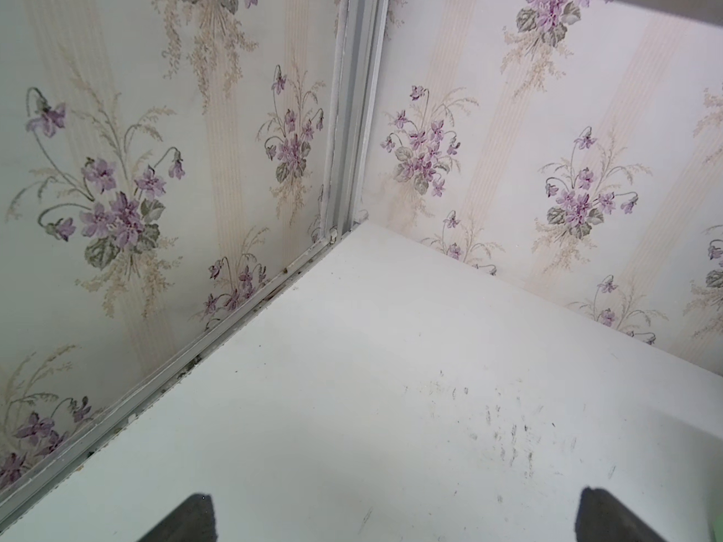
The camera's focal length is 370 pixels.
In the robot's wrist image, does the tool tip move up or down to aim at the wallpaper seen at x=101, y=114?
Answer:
Up.
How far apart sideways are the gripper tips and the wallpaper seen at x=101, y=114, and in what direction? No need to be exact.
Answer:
196 mm left.
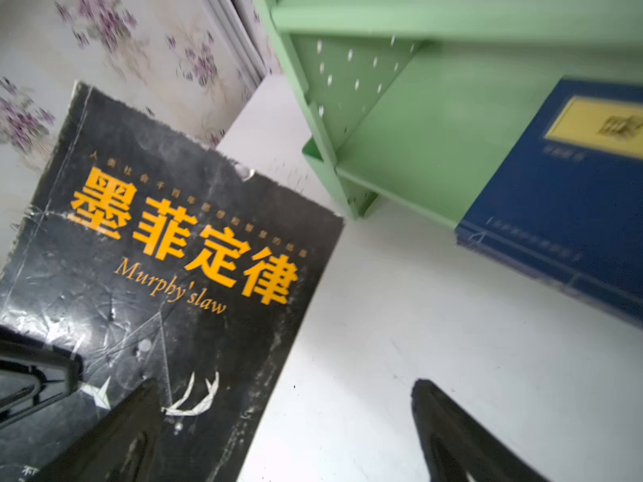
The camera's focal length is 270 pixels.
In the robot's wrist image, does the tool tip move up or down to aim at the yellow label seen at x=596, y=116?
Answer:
Up.
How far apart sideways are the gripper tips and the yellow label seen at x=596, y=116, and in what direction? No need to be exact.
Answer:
214 mm right.
